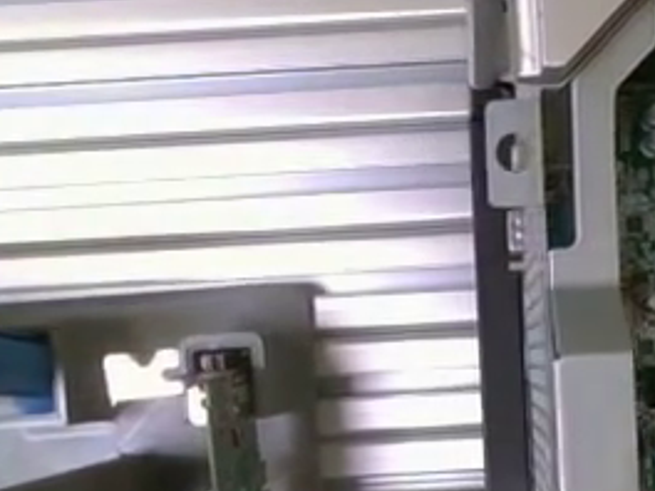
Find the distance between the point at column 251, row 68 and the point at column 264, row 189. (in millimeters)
About 47mm.
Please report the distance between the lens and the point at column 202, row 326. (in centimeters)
About 38.4cm from the camera.
